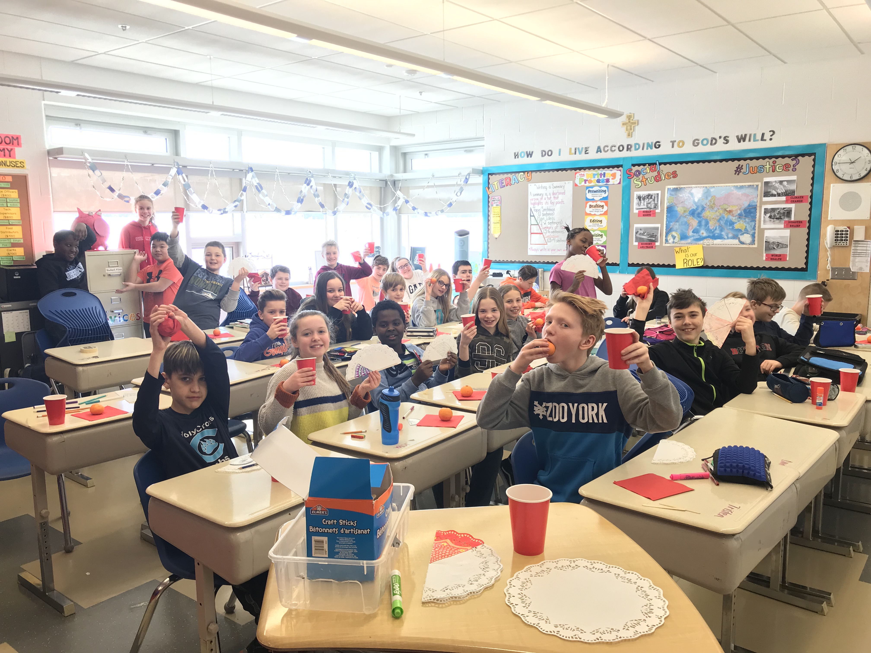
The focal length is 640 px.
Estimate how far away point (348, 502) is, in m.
1.326
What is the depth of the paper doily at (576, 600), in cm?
133.5
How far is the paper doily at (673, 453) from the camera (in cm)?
221.9
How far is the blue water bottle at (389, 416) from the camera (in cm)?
247.1
